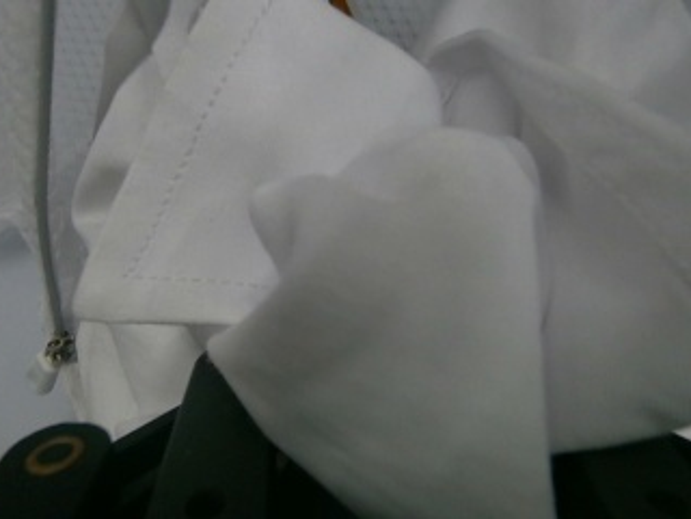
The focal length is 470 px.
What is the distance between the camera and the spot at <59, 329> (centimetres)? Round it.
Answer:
18 cm.
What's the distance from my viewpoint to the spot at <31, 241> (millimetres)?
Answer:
187 mm.
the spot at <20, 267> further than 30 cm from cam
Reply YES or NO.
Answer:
NO.
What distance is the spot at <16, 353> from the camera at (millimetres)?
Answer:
176 mm.
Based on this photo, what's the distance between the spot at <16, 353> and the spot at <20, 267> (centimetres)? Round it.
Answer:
3 cm.
